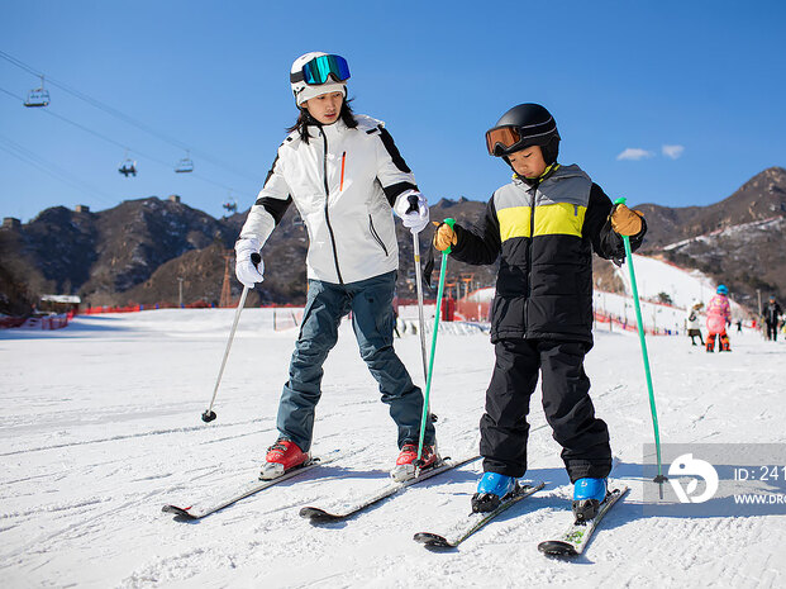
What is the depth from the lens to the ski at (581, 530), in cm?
176.2
